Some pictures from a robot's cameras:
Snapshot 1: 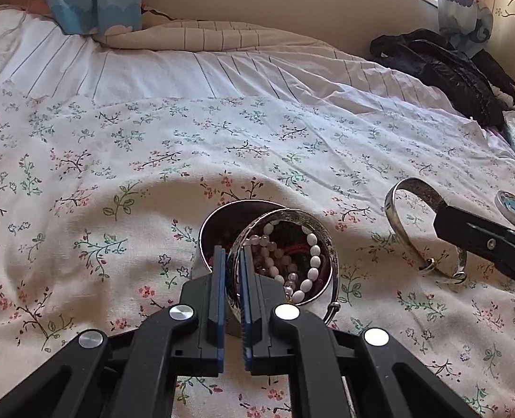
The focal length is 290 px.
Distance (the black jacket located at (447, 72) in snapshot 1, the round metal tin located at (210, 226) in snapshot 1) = 99.9 cm
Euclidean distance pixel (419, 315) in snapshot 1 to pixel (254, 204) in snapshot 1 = 18.4 cm
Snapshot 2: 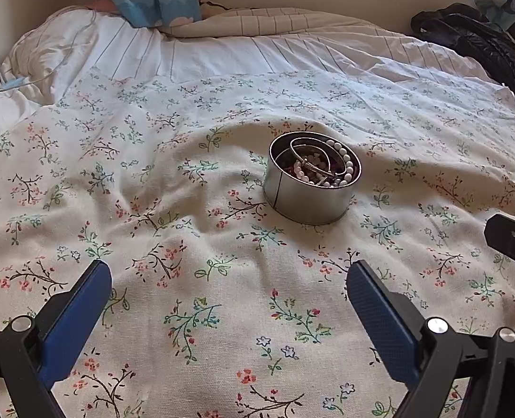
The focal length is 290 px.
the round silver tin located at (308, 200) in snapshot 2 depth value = 27.7 cm
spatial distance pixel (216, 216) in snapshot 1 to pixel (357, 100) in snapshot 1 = 54.6 cm
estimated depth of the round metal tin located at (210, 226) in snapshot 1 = 21.1 cm
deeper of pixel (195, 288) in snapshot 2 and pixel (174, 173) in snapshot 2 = Pixel (174, 173) in snapshot 2
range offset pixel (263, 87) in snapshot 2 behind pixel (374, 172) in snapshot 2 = 19.6 cm
